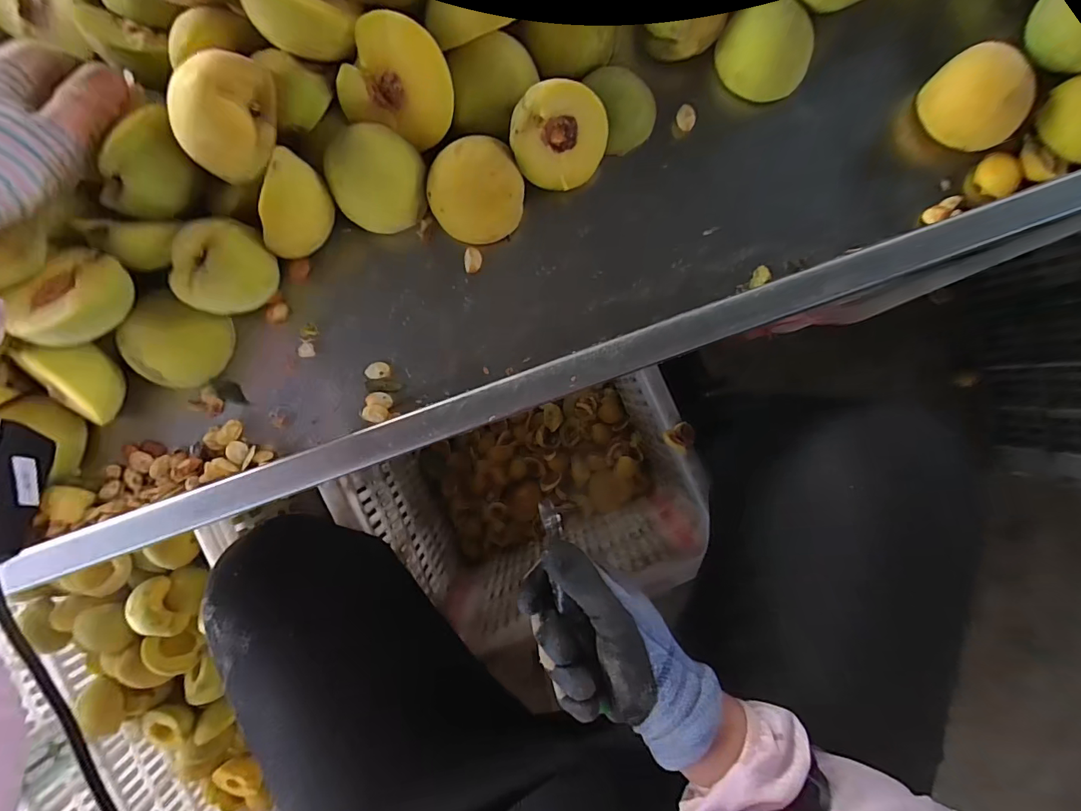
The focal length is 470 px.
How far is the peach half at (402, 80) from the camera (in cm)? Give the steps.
Opposite edges: (403, 14), (404, 139)
Physical size ≈ 8.0 cm
Size in the image = √((404 - 403)² + (139 - 14)²) = 125 px
Depth = focal length · physical size / size in the image = 470 · 8.0 / 125 = 30.1 cm
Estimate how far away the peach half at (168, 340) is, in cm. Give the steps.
Opposite edges: (124, 321), (227, 366)
Physical size ≈ 7.7 cm
Size in the image = √((227 - 124)² + (366 - 321)²) = 112 px
Depth = focal length · physical size / size in the image = 470 · 7.7 / 112 = 32.3 cm
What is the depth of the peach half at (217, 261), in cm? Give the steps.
Opposite edges: (168, 274), (280, 274)
Physical size ≈ 7.1 cm
Size in the image = 280 - 168 = 112 px
Depth = focal length · physical size / size in the image = 470 · 7.1 / 112 = 29.8 cm
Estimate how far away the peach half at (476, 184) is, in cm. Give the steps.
Opposite edges: (475, 135), (475, 245)
Physical size ≈ 7.2 cm
Size in the image = 245 - 135 = 110 px
Depth = focal length · physical size / size in the image = 470 · 7.2 / 110 = 30.8 cm
